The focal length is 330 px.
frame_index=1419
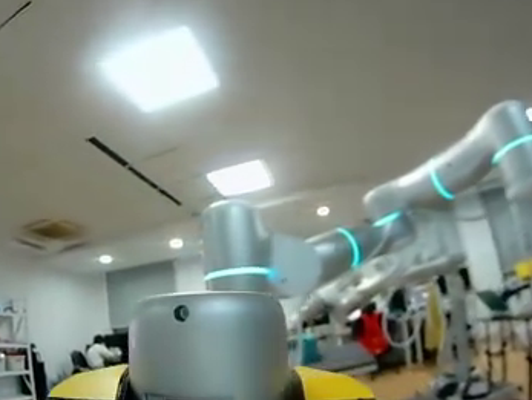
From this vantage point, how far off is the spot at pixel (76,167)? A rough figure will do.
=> Around 270cm.
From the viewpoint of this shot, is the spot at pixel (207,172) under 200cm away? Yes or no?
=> No.
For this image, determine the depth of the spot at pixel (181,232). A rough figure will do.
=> Around 466cm.
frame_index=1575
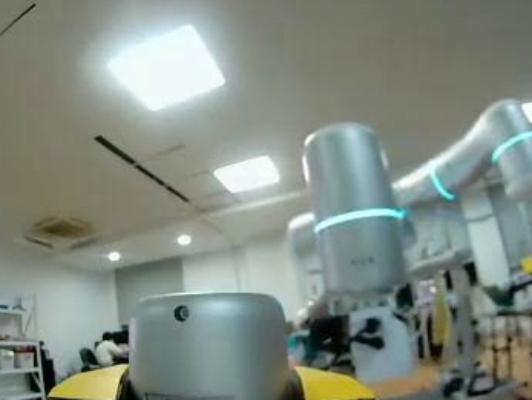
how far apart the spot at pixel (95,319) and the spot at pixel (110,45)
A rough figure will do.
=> Around 519cm.
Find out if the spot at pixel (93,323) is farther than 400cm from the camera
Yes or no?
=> Yes.
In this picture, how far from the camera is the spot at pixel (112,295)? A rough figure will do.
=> Around 552cm.
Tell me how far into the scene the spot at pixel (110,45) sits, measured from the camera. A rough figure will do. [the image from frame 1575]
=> Around 168cm.
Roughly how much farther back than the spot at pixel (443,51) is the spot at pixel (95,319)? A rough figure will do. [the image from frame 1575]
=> Around 296cm.
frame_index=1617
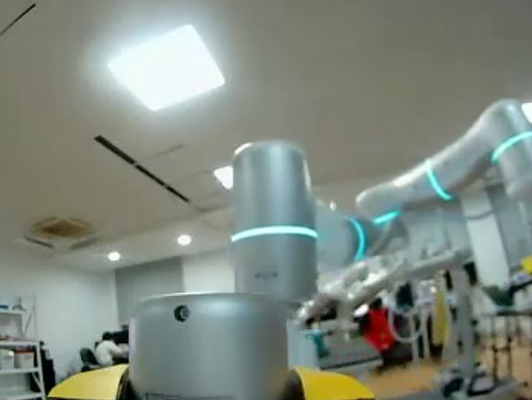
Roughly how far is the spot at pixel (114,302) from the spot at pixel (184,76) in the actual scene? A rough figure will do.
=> Around 506cm.
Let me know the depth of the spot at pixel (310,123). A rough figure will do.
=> Around 294cm.
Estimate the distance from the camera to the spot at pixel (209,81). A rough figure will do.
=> Around 212cm.
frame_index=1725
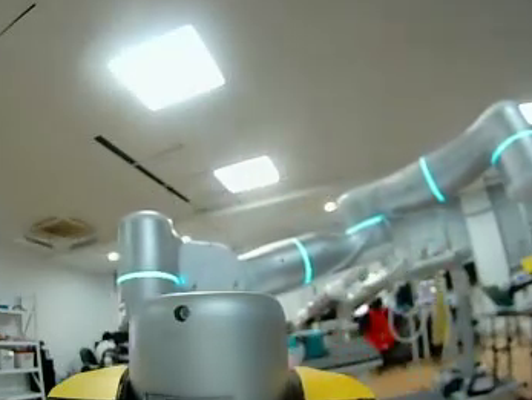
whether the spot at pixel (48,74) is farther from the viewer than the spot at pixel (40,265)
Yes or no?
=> No.
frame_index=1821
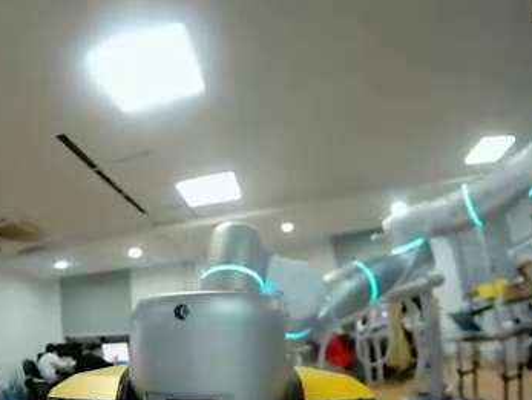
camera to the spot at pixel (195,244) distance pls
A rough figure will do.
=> Around 482cm.
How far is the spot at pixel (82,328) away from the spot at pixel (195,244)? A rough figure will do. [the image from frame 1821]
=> Around 255cm.
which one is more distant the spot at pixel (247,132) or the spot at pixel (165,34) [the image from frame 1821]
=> The spot at pixel (247,132).
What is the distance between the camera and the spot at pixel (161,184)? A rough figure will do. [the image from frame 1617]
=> Around 344cm.
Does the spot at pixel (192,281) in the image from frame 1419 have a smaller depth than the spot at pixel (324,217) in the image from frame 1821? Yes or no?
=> No.
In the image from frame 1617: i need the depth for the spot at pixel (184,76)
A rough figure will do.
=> Around 200cm.
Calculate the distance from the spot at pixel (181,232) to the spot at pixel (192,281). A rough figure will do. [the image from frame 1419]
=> Around 116cm.
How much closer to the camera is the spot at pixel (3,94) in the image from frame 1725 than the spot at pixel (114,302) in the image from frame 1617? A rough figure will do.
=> 385cm.
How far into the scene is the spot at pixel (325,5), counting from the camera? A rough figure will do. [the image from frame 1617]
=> Around 176cm.
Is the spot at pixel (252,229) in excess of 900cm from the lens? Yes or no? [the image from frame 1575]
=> No.
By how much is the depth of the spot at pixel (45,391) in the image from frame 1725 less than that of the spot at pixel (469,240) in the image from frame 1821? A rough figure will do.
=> 110cm.
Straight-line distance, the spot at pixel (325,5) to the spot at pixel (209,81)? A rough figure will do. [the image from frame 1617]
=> Around 95cm.
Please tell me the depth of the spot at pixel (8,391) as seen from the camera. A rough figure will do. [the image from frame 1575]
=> Around 294cm.
